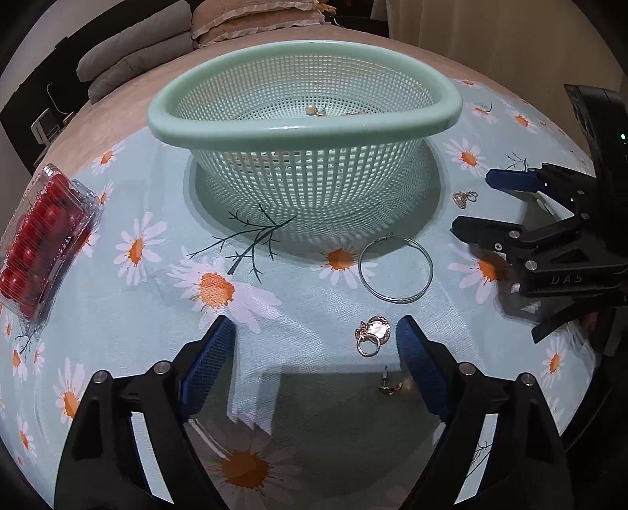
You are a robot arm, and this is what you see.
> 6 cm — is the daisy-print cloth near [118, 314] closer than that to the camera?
no
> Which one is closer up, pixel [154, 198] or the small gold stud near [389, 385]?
small gold stud near [389, 385]
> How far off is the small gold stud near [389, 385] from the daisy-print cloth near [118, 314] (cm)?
16.2
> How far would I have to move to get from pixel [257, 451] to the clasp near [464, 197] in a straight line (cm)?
21.4
